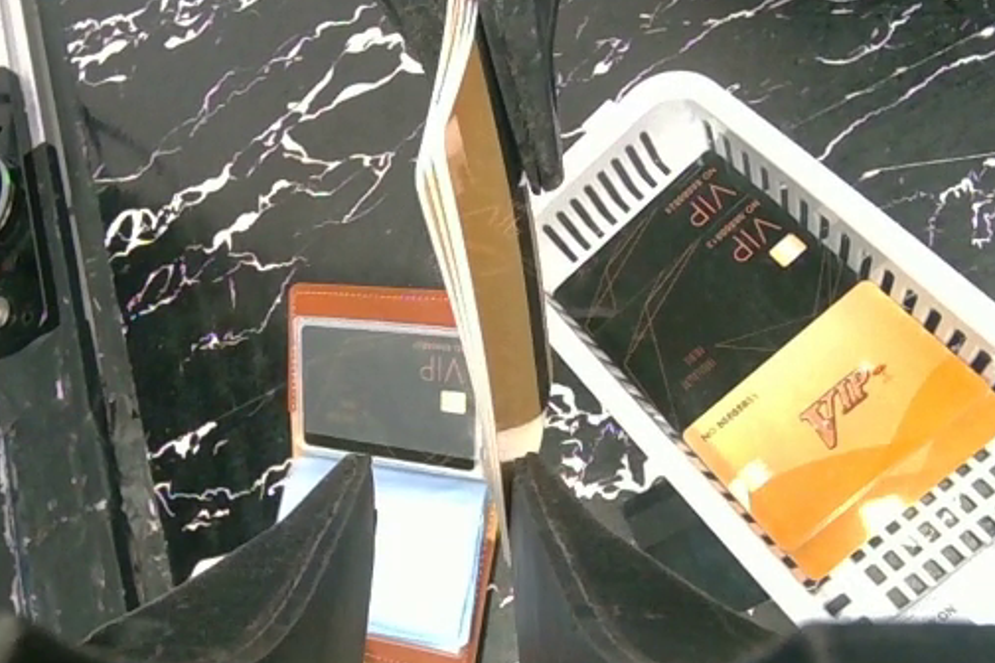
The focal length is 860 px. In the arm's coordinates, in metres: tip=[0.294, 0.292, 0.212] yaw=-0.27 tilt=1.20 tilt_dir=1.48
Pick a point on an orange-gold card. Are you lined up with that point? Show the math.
Orange-gold card: at (863, 413)
Where the gripper would land if it went straight down: (656, 542)
Offset right in the picture ≈ 0.076 m
Offset up in the picture ≈ 0.039 m
Picture right, in the arm's axes = (cos(yaw), sin(yaw)) = (cos(-0.27), sin(-0.27)) = (0.964, -0.267)
Picture up, in the arm's axes = (-sin(yaw), cos(yaw)) = (0.267, 0.964)
Move = offset right × picture right + offset up × picture up = 0.076 × (0.964, -0.267) + 0.039 × (0.267, 0.964) = (0.084, 0.017) m
New position = tip + move = (0.294, 0.292) + (0.084, 0.017) = (0.378, 0.309) m
Length of the move = √(0.084² + 0.017²) = 0.086 m
Lined up (within 0.02 m)? 0.086 ≥ 0.02, so no
